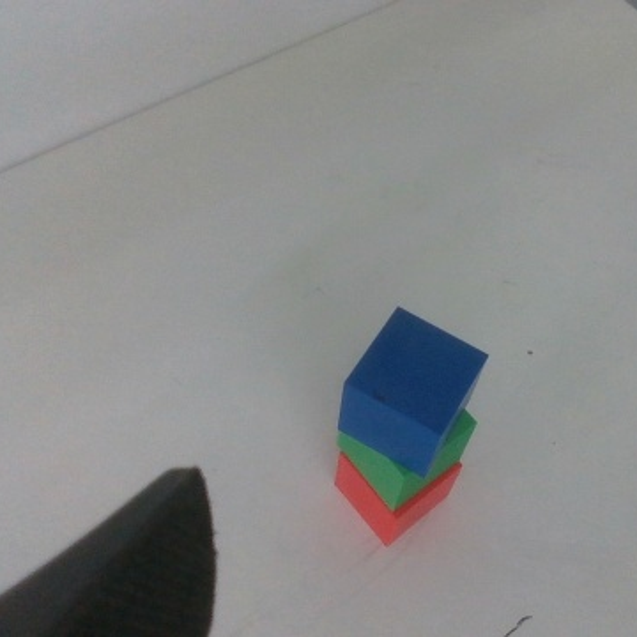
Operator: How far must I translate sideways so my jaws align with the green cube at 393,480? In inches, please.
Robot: left: 1.0 inches
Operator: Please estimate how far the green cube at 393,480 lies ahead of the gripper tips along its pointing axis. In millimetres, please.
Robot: 246 millimetres
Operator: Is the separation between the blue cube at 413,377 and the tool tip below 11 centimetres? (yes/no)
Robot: no
